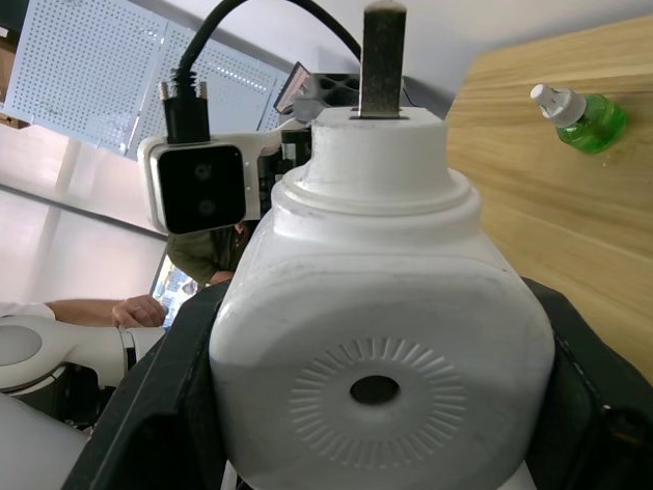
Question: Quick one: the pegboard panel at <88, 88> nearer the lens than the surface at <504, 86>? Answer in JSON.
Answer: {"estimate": false}

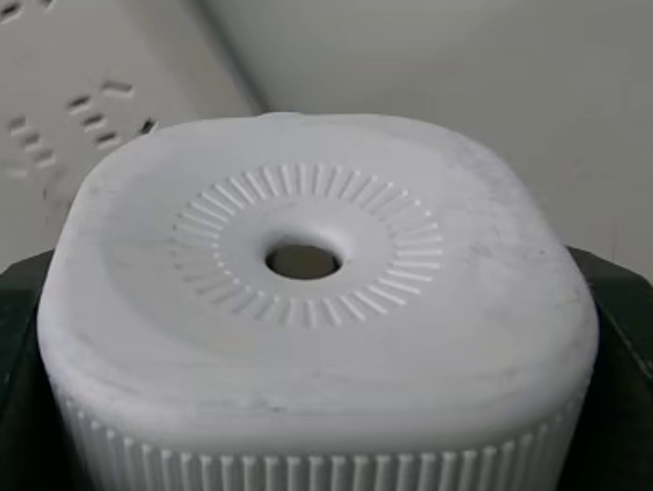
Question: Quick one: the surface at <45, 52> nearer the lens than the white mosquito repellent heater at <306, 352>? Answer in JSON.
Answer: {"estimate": false}

